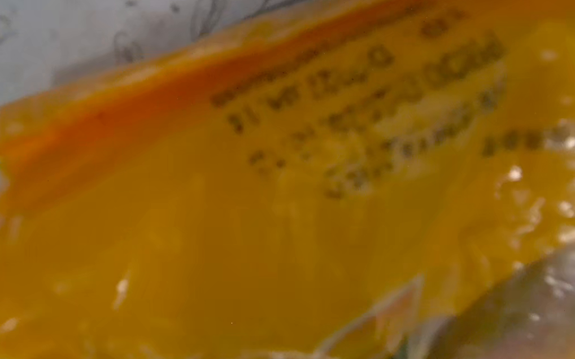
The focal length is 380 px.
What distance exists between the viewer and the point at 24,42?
7.3 centimetres

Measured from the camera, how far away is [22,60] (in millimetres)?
74

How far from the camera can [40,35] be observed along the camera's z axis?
0.074 m

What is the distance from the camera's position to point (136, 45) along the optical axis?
0.082 meters
